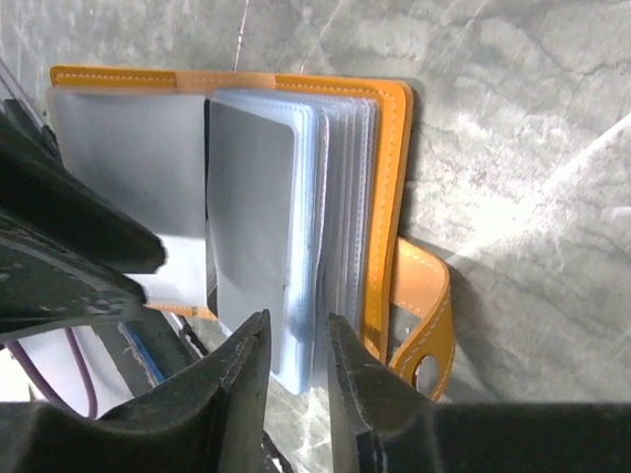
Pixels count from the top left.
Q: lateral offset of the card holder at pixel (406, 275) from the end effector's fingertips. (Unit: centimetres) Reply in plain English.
The horizontal offset in the image from the tool tip to the card holder at pixel (406, 275) is 3 centimetres right.
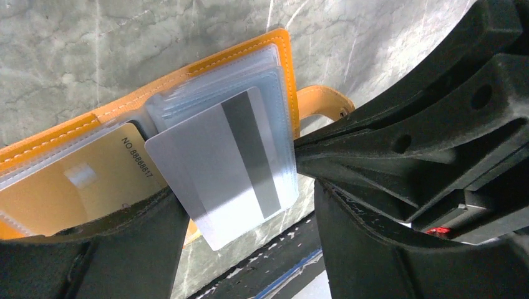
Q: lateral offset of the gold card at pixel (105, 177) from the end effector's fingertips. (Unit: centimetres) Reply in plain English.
The horizontal offset in the image from the tool tip to the gold card at pixel (105, 177) is 6 centimetres left.
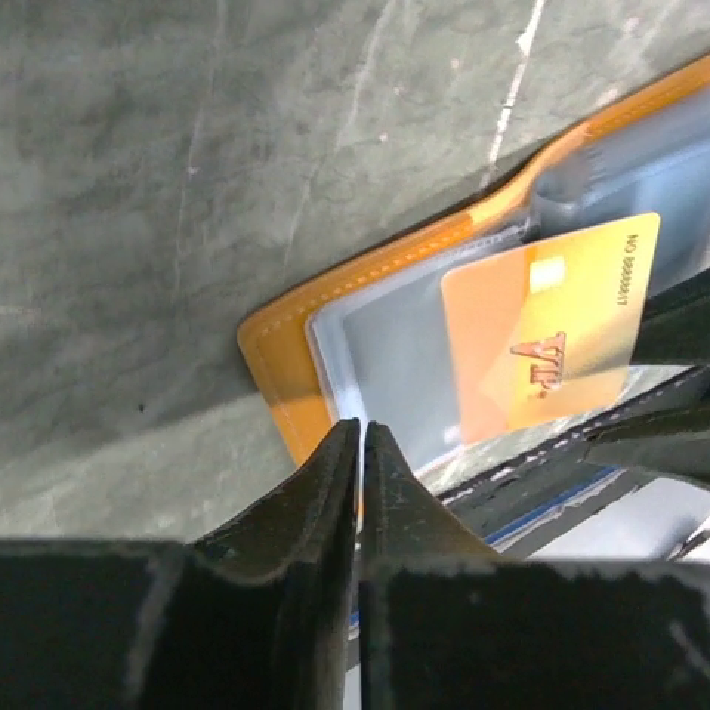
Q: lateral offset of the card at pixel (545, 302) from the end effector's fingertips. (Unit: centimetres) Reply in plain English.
The horizontal offset in the image from the tool tip to the card at pixel (545, 302) is 5 centimetres right.
